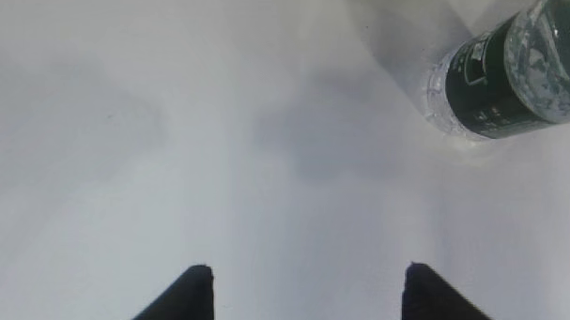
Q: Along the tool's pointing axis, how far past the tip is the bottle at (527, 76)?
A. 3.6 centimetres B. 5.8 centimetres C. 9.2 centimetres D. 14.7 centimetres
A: C
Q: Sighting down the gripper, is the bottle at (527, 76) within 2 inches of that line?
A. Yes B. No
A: B
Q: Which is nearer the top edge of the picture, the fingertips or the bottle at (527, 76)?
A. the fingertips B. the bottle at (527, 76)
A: B
